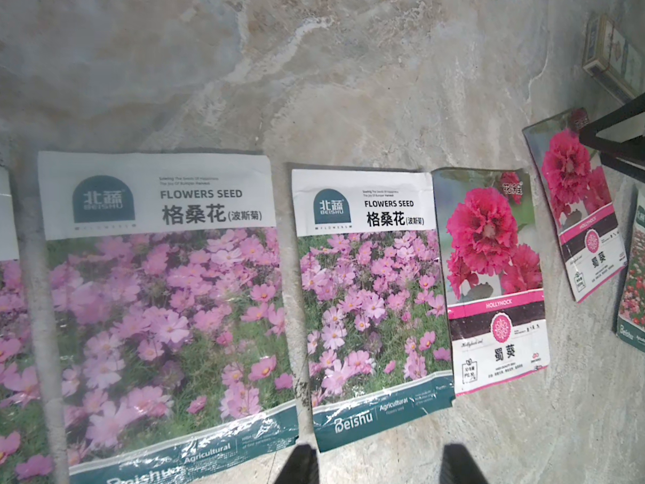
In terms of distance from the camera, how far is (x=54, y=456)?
0.195 metres

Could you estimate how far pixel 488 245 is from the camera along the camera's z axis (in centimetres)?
29.2

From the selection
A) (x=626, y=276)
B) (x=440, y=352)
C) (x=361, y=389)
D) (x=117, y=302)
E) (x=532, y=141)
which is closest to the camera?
(x=117, y=302)

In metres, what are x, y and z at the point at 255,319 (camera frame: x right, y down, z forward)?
(-0.039, 0.045, 0.228)

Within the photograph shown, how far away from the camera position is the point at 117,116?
0.219m

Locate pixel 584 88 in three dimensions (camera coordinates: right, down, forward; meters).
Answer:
(0.293, -0.161, 0.363)

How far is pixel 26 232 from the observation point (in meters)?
0.202

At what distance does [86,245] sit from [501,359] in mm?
298

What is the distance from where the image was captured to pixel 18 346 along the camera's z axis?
7.66 inches

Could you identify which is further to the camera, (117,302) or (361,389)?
(361,389)

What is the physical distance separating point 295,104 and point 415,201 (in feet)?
0.356

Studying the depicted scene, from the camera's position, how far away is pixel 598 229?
35.0 cm

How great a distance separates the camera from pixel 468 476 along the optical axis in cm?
7.2

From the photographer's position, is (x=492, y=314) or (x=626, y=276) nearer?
(x=492, y=314)

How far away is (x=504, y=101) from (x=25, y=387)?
0.386 metres

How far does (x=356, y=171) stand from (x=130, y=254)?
0.484 ft

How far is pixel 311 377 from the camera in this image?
0.234m

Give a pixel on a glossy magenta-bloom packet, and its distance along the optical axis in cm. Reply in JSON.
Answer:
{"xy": [492, 283], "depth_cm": 29.0}
